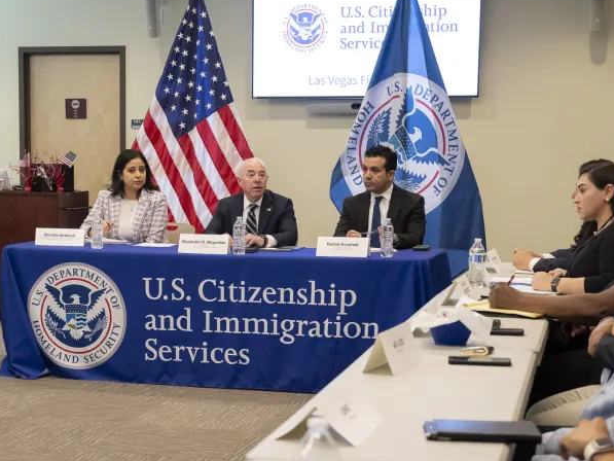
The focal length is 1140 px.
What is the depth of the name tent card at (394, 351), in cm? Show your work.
Edges: (366, 360), (418, 359)
True size across the view ≈ 13.9 cm
Size in the image = √((418 − 366)² + (360 − 359)²) = 52 px
Distance = focal length × true size / size in the image = 1140 × 13.9 / 52 = 304.7 cm
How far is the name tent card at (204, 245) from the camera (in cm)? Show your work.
Edges: (178, 244), (230, 245)
True size across the view ≈ 27.2 cm
Size in the image = √((230 − 178)² + (245 − 244)²) = 52 px
Distance = focal length × true size / size in the image = 1140 × 27.2 / 52 = 596.3 cm
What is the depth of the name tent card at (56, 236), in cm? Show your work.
Edges: (34, 236), (85, 238)
True size across the view ≈ 27.0 cm
Size in the image = √((85 − 34)² + (238 − 236)²) = 51 px
Distance = focal length × true size / size in the image = 1140 × 27.0 / 51 = 603.5 cm
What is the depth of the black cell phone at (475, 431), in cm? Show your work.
Edges: (423, 429), (542, 432)
True size across the view ≈ 23.8 cm
Size in the image = √((542 − 423)² + (432 − 429)²) = 119 px
Distance = focal length × true size / size in the image = 1140 × 23.8 / 119 = 228.0 cm
